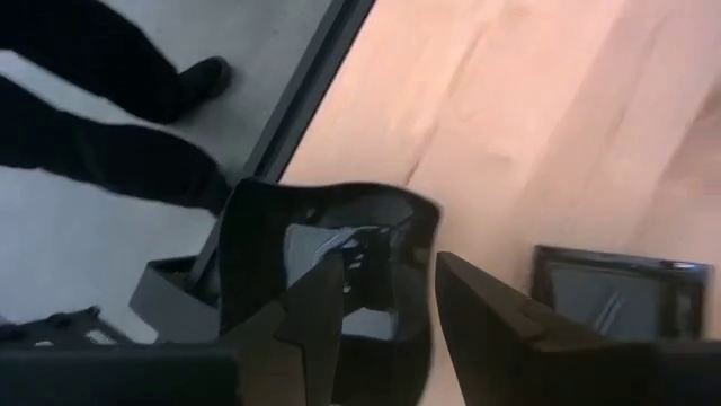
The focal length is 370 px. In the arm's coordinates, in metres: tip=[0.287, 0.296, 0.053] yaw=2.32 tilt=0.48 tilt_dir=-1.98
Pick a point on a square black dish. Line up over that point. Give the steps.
Square black dish: pixel (377, 277)
Going straight down, the gripper lands at: (402, 260)
Gap right in the image ≈ -0.010 m
Gap up in the image ≈ -0.007 m
Image right, in the arm's axes = (cos(yaw), sin(yaw)) = (cos(2.32), sin(2.32)) = (-0.681, 0.732)
Image up, in the arm's axes = (-sin(yaw), cos(yaw)) = (-0.732, -0.681)
Move = gap right × image right + gap up × image up = -0.010 × (-0.681, 0.732) + (-0.007) × (-0.732, -0.681) = (0.012, -0.003) m
Target = tip + move = (0.287, 0.296) + (0.012, -0.003) = (0.299, 0.293) m
Length of the move = √(0.012² + (-0.003)²) = 0.012 m
Lined up before the move (within 0.02 m)? 0.012 < 0.02, so yes
